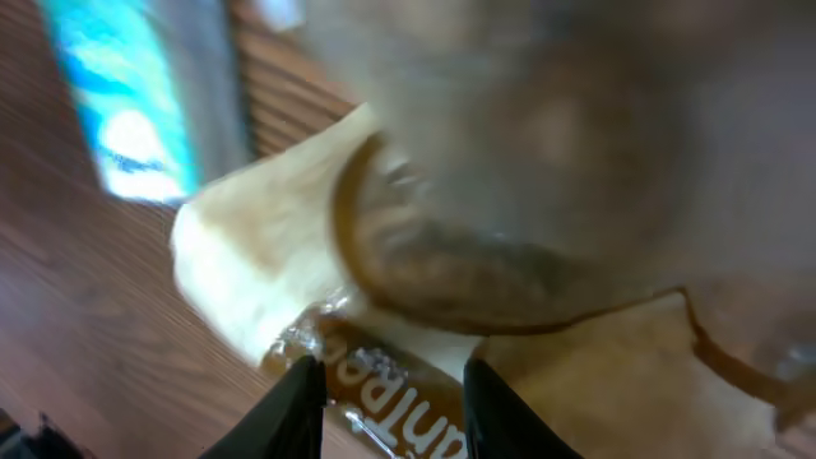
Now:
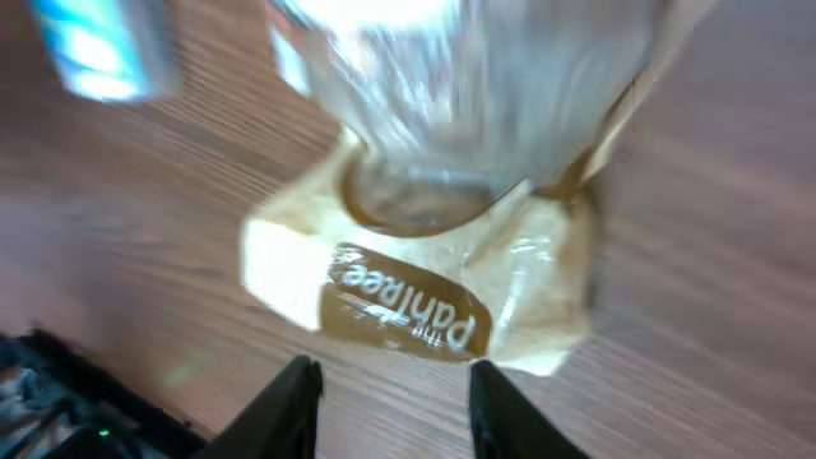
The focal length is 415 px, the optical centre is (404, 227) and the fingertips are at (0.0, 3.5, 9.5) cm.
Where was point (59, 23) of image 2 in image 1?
[98, 101]
